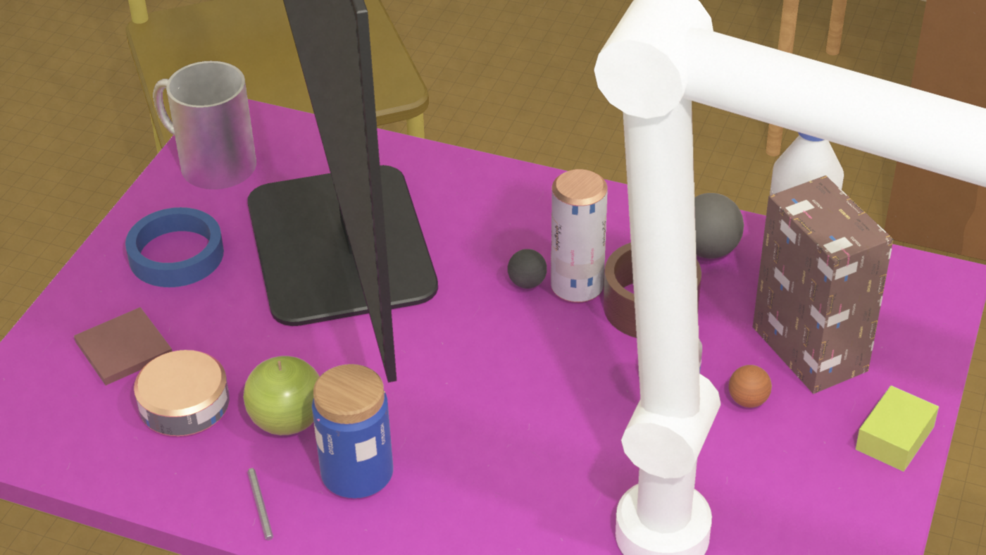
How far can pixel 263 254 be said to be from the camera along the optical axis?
1.74m

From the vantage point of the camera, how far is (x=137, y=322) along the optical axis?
1.67m

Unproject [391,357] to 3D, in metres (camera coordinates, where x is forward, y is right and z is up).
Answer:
(1.450, -0.086, -0.068)

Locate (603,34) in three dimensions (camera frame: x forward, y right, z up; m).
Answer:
(3.686, 0.239, 0.528)

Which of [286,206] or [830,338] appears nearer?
[830,338]

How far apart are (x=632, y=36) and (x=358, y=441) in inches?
19.84

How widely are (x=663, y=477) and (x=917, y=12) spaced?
102.28 inches

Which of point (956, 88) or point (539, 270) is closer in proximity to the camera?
point (539, 270)

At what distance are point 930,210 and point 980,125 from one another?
2089mm

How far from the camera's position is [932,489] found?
1.51 meters

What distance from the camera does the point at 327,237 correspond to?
1.76m

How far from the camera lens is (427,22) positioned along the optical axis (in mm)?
3731

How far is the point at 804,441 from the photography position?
5.092 feet

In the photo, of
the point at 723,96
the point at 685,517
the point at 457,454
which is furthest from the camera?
the point at 457,454

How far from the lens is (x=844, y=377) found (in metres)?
1.60

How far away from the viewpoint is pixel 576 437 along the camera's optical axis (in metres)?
1.56

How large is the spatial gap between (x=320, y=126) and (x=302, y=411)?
1.033 ft

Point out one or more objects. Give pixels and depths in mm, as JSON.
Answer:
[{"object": "tile", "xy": [122, 345], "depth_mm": 1646}, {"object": "ball", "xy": [716, 225], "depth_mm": 1691}]
